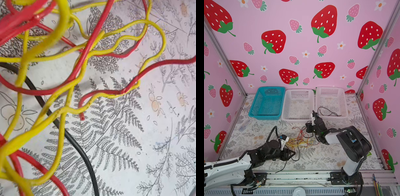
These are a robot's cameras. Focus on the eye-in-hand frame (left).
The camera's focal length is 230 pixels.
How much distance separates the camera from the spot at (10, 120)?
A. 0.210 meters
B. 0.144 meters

B.

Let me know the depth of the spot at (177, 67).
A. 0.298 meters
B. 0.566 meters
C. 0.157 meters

A.

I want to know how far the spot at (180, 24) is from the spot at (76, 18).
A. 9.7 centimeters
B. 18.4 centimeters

B.

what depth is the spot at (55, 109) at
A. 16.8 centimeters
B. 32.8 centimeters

A.

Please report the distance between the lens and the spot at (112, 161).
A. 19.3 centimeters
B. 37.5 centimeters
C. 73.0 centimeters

A.

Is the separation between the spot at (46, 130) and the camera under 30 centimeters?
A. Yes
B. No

A.

